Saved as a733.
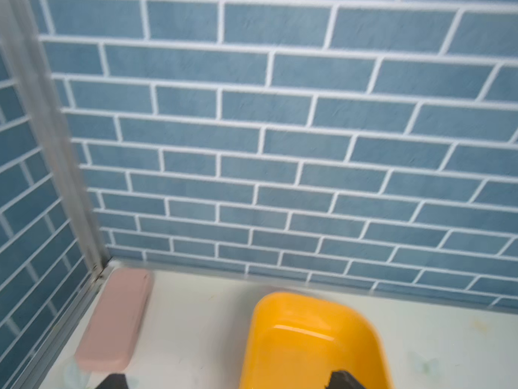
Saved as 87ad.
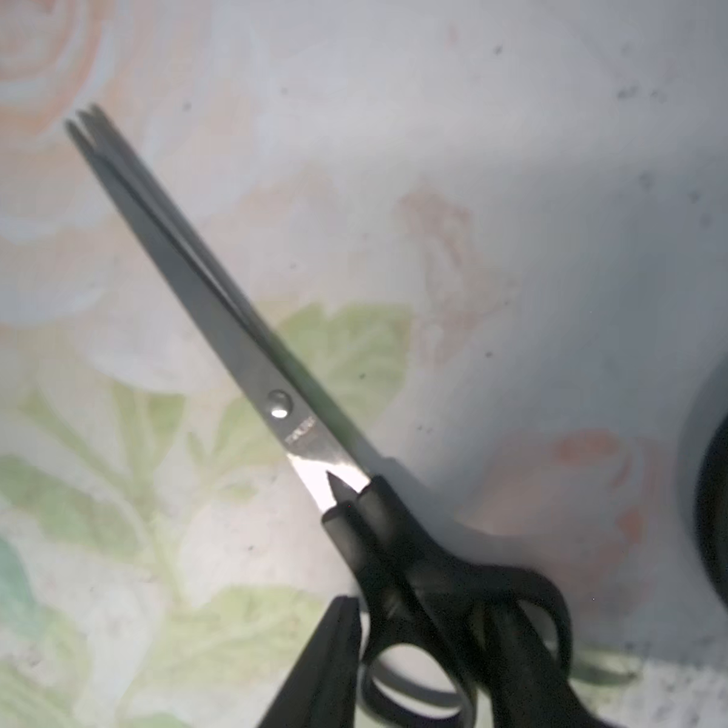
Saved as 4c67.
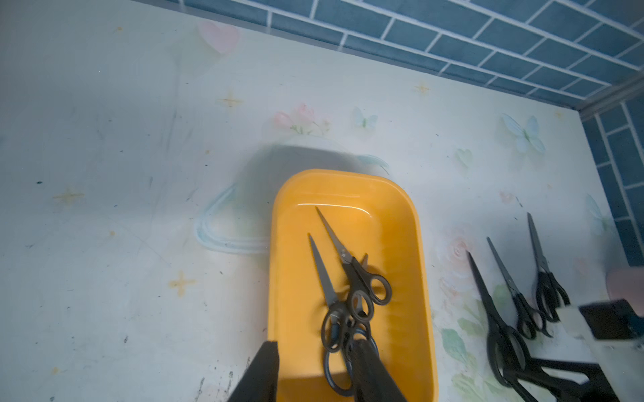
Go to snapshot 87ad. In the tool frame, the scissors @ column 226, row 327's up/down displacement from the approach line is 5.6 cm up.
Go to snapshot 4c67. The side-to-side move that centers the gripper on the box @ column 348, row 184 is 3.6 cm to the right.
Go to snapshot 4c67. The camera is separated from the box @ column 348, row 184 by 25.6 cm.
